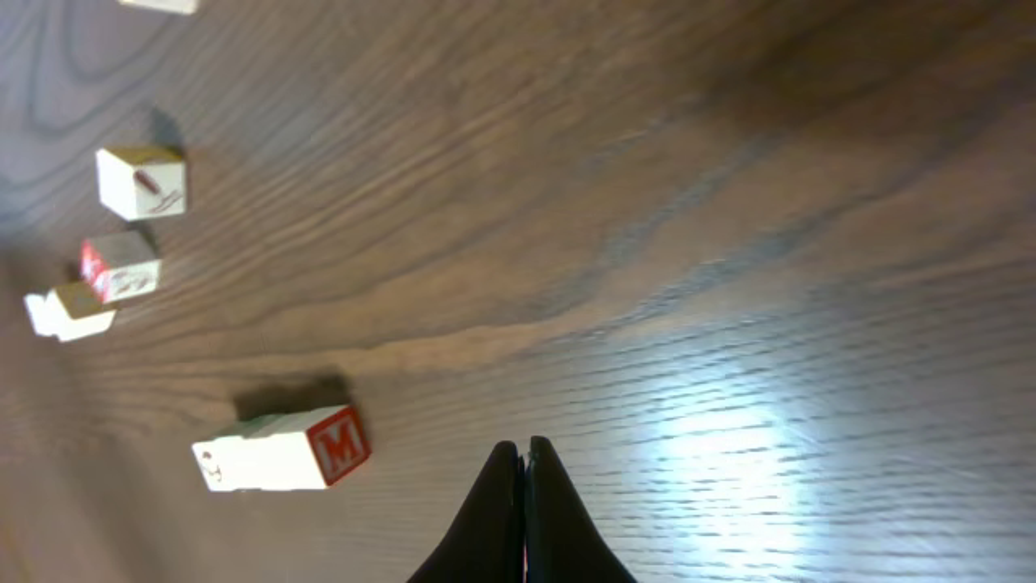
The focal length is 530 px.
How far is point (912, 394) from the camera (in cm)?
13.8
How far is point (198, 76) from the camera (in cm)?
26.4
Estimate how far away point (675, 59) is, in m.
0.15
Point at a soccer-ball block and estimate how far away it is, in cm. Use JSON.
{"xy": [141, 172], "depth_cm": 27.1}
